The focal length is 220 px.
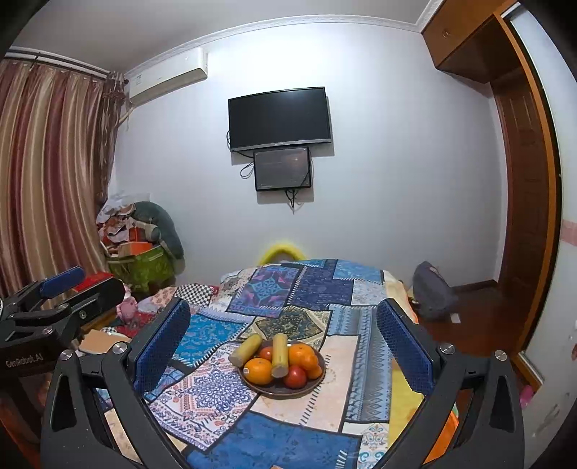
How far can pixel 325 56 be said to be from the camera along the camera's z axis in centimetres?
128.2

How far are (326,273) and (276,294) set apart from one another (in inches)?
8.67

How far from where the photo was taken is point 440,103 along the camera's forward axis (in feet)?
3.98

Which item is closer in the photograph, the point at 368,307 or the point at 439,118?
the point at 368,307

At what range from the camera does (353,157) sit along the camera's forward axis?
1.45 meters

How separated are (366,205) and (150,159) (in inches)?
73.61

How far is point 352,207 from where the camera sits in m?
1.53

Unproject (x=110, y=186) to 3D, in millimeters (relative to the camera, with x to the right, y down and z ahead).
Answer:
(-1723, -526, 1703)

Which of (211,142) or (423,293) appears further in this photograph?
(211,142)

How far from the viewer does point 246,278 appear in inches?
35.90

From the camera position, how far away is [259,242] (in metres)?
1.70

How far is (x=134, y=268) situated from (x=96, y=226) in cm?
58.4

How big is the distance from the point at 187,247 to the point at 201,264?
0.610 feet

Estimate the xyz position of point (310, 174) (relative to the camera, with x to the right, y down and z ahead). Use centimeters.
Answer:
(19.1, -43.8, 146.2)

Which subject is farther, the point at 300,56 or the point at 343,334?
the point at 300,56

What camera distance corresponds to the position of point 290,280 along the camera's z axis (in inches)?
32.19

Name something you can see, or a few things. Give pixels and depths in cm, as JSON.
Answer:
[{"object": "fruit bowl", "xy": [285, 390], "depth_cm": 37.3}, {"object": "patchwork cloth", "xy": [224, 390], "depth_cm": 36.2}]

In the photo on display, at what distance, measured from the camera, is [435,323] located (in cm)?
123.8
